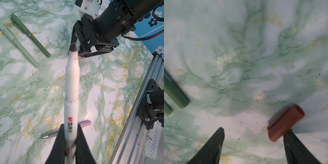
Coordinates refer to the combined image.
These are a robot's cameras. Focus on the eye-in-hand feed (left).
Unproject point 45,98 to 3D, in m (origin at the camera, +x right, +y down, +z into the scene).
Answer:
(-0.085, 0.036, 0.208)

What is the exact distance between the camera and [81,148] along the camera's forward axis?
6.7 cm

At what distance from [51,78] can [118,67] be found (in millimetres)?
260

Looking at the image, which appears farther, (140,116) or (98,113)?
(140,116)

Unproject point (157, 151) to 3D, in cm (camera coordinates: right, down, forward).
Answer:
(23.8, 20.9, 34.5)

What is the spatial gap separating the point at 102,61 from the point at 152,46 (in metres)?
0.419

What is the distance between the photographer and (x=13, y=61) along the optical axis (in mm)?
191

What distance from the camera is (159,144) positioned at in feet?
1.180

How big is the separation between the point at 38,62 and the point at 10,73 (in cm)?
6.6

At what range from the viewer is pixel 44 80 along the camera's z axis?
0.708ft

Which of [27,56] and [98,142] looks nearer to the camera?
[27,56]

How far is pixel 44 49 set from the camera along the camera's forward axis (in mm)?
227

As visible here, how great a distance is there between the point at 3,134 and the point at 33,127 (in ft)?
0.167

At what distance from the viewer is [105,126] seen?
10.66 inches

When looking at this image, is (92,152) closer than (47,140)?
No

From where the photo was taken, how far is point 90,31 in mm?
174

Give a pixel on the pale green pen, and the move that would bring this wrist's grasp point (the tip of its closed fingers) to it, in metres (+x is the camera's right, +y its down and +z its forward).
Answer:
[16, 42], offset (-0.141, -0.133, 0.098)

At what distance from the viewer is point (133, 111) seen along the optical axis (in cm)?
34.3

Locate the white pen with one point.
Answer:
[71,85]
